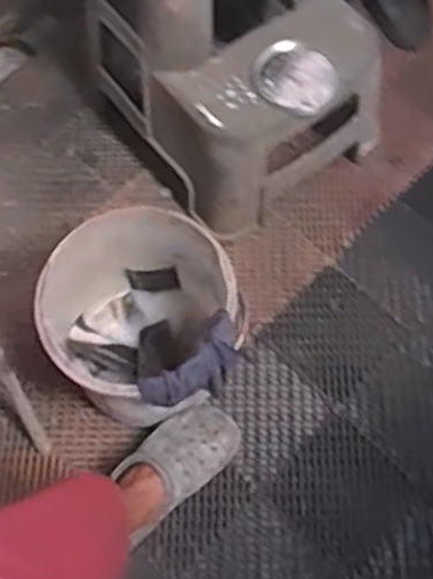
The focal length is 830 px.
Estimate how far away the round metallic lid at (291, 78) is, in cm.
149.3
